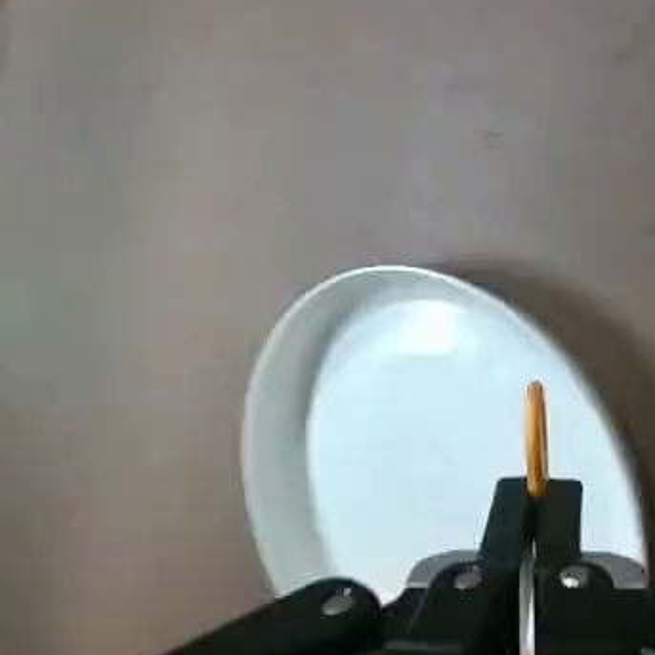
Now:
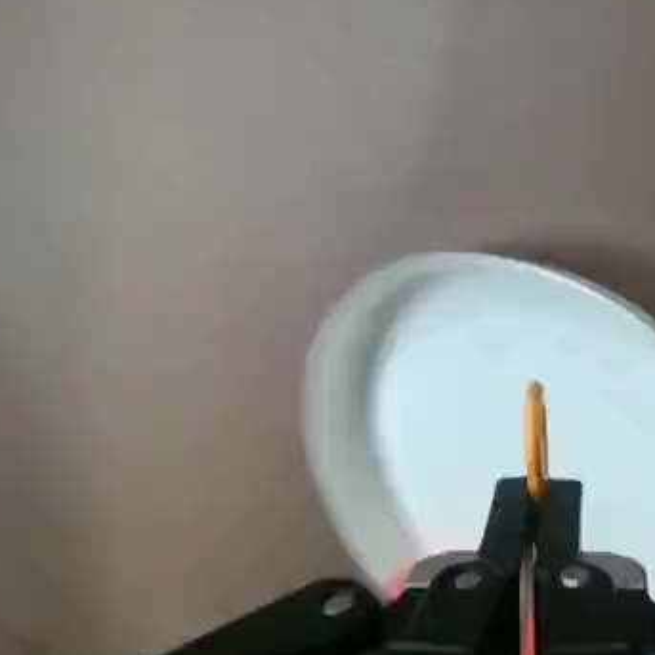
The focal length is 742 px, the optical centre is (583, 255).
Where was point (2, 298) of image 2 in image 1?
[38, 375]
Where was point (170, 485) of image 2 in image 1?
[155, 560]
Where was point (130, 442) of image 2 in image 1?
[126, 514]
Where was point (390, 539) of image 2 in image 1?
hidden
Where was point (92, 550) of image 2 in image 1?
[75, 631]
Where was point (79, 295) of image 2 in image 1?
[102, 371]
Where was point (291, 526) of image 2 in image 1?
[257, 601]
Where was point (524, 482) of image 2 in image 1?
on the gripper
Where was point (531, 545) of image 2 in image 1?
on the gripper
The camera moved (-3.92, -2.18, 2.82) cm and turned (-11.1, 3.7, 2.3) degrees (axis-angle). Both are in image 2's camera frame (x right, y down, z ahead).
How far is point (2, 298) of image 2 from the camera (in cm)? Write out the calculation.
In image 1: (38, 375)
Lens distortion: too large to triangulate
Depth ≈ 38.6 cm
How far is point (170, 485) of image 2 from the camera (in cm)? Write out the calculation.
In image 1: (155, 560)
Lens distortion: small
With the camera's turn undone = (155, 560) rotated by (11.1, -3.7, -2.3) degrees = (127, 428)
Parallax in y = 428 − 485 = -57 px
Pixels from centre = 428 − 255 = 173 px
Depth = (focal length × move down − pixels from centre × move ahead) ÷ parallax = (742 × (-2.18) − 173 × 2.82) ÷ (-57) = (-1617.56 − 487.86) ÷ (-57) = -2105.42 ÷ (-57) = 36.9 cm
